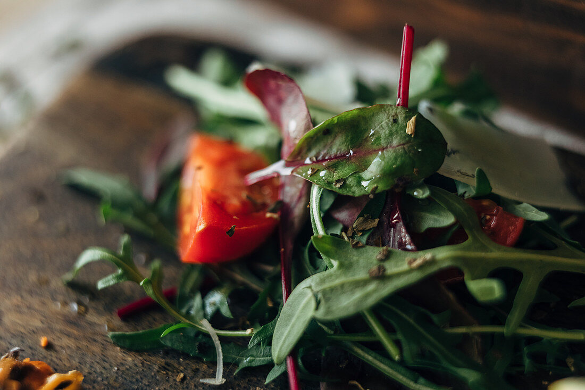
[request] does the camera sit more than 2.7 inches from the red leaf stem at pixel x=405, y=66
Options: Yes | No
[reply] Yes
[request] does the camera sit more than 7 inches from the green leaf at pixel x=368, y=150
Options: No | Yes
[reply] No
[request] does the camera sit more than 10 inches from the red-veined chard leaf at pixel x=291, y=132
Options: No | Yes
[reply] No
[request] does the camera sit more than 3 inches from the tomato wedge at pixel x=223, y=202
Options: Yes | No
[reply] Yes
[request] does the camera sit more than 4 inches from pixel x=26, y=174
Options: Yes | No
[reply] Yes
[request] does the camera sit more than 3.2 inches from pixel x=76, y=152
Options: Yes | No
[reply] Yes
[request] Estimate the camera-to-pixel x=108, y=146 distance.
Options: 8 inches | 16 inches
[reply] 8 inches
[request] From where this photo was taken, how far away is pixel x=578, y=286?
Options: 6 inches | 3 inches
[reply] 6 inches
